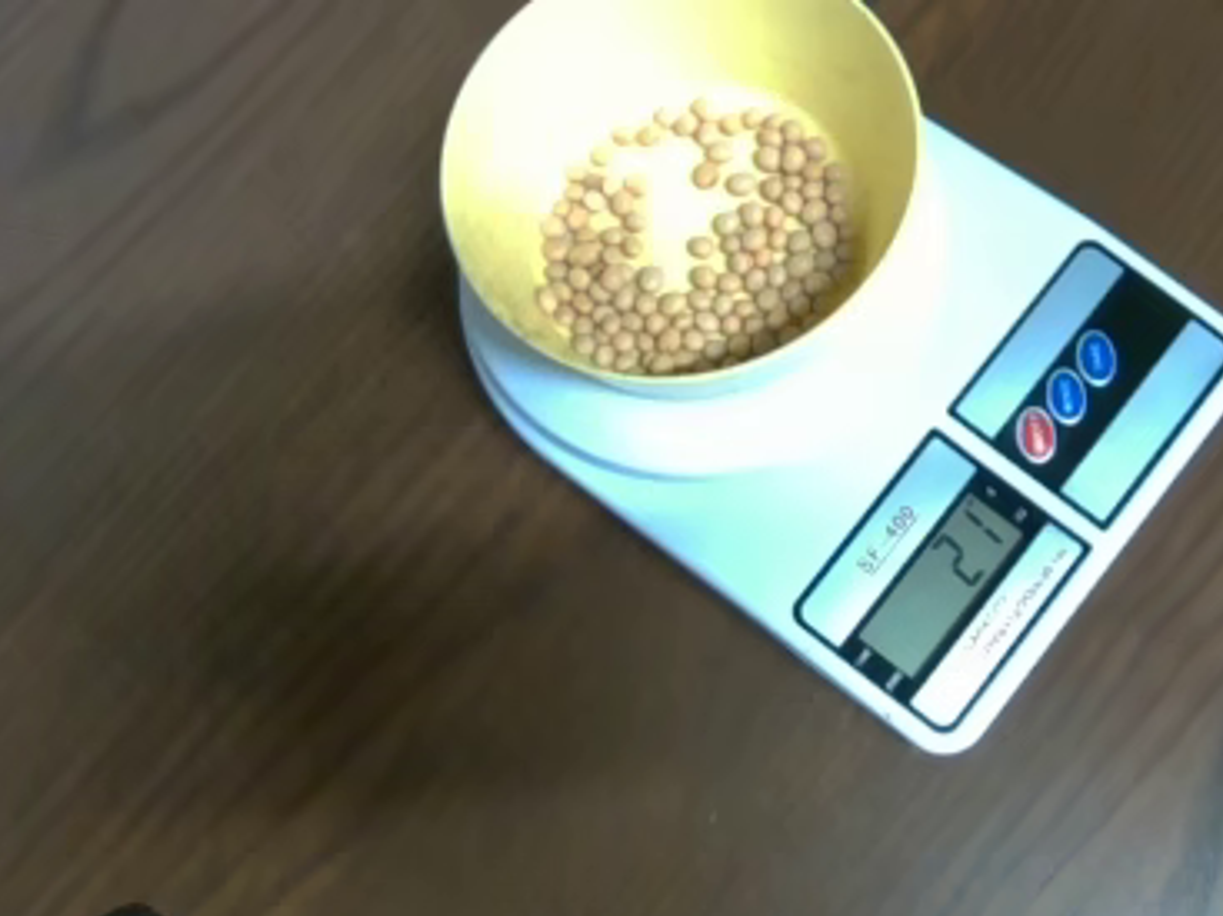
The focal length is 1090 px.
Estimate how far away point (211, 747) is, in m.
0.332
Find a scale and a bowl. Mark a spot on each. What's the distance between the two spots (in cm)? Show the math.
Scale: at (911, 494), depth ≈ 30.3 cm
Bowl: at (591, 61), depth ≈ 29.3 cm
Gap across the image ≈ 14.6 cm
Depth gap = 30.3 − 29.3 = 1.0 cm
Total distance = √(gap across the image² + depth gap²) = √(14.6² + 1.0²) = 14.6 cm
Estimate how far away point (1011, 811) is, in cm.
30.1
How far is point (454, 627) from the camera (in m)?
0.331
